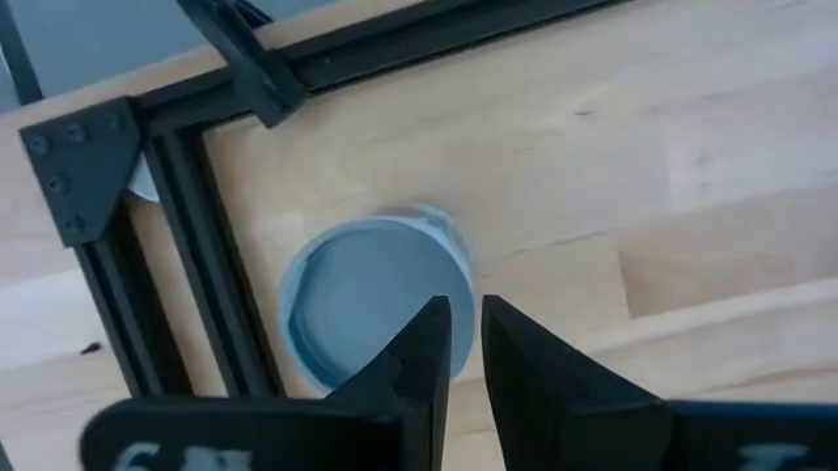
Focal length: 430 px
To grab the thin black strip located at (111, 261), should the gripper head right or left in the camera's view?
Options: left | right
left
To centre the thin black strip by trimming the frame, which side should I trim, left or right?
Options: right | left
right
